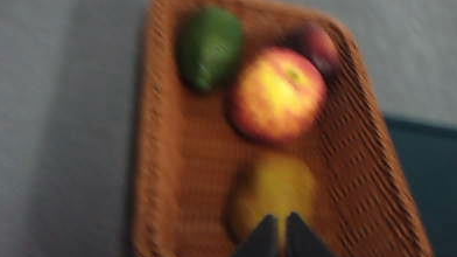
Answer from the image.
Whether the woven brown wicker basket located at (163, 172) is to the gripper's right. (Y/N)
N
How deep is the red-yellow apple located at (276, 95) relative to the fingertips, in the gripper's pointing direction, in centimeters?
roughly 26.6 cm
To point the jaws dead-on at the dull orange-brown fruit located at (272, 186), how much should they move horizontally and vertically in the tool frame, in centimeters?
left by 0.8 cm and down by 10.3 cm
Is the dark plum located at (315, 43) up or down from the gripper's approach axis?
down
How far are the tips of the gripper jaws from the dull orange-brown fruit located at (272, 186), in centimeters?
roughly 22.7 cm
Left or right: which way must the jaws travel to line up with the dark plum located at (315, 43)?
right
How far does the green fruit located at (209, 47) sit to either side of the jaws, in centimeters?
left by 6.0 cm
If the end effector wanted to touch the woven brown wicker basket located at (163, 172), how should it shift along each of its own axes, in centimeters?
left by 7.5 cm, down by 8.4 cm and forward by 18.6 cm
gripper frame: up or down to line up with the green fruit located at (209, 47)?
down
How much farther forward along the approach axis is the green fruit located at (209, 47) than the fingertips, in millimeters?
roughly 305 mm
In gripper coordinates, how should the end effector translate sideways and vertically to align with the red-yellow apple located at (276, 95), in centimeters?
left by 0.6 cm and down by 6.2 cm
